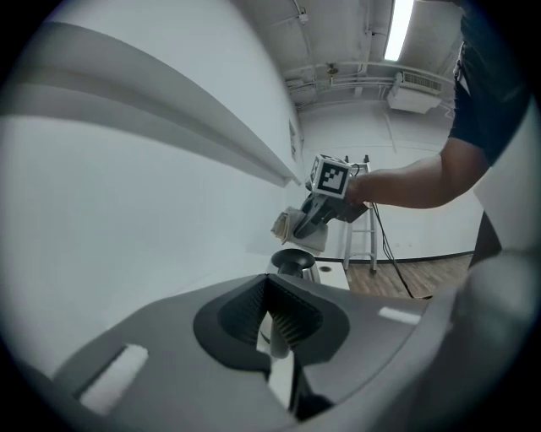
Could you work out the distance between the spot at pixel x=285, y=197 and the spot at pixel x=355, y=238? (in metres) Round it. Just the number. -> 1.3
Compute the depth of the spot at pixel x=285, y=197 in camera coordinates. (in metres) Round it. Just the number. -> 1.6
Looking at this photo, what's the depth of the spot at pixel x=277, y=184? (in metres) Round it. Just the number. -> 1.3
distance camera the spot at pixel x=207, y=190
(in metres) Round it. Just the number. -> 0.5
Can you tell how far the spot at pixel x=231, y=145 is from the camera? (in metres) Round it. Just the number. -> 0.6
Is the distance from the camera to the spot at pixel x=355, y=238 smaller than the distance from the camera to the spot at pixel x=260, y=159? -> no
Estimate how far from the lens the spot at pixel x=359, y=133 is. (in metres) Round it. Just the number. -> 1.7
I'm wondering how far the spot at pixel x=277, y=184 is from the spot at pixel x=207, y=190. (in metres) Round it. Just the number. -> 0.9
